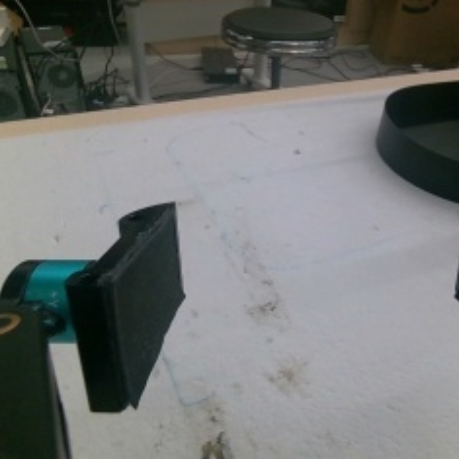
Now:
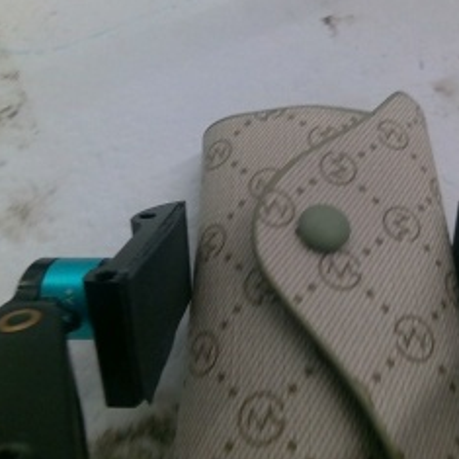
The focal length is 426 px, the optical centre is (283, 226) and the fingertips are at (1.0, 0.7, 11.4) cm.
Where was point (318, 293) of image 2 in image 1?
out of view
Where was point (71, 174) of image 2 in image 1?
[315, 354]
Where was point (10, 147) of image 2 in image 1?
[274, 330]
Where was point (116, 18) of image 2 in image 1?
[327, 252]
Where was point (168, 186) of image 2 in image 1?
[381, 371]
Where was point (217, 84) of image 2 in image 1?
[399, 304]
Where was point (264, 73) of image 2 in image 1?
[429, 300]
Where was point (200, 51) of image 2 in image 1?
[384, 280]
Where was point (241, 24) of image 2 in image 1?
[407, 265]
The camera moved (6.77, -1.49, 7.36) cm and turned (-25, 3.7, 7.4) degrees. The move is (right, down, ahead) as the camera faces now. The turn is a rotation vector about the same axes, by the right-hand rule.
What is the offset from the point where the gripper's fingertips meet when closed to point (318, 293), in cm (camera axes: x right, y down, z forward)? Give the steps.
Match in image 1: out of view, so can't triangulate
Depth by eye ≈ 7.7 cm
Right of the camera = (x − centre x) × depth / focal length = (318 − 283) × 7.7 / 426 = 0.6 cm
Down from the camera = (y − centre y) × depth / focal length = (293 − 226) × 7.7 / 426 = 1.2 cm
Offset = (right, down, depth) − fingertips = (0.6, 1.2, 7.7) − (1.0, 0.7, 11.4) = (-0.4, 0.5, -3.7) cm
Between the fingers? maybe
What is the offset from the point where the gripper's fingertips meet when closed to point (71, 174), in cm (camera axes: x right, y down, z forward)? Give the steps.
Match in image 1: (315, 354)
Lens distortion: small
Without the rotation = (315, 354) rotated by (25, -3.7, -7.4) degrees = (290, 161)
Parallax in x = 290 − 71 = 219 px
Pixels from centre = 290 − 283 = 7 px
Depth = (focal length × move right − pixels from centre × move ahead) / parallax = (426 × 6.77 − 7 × 7.36) / 219 = (2884.02 − 51.52) / 219 = 2832.5 / 219 = 12.9 cm
Right of the camera = (x − centre x) × depth / focal length = (71 − 283) × 12.9 / 426 = -6.4 cm
Down from the camera = (y − centre y) × depth / focal length = (174 − 226) × 12.9 / 426 = -1.6 cm
Offset = (right, down, depth) − fingertips = (-6.4, -1.6, 12.9) − (1.0, 0.7, 11.4) = (-7.4, -2.3, 1.5) cm
Between the fingers? no
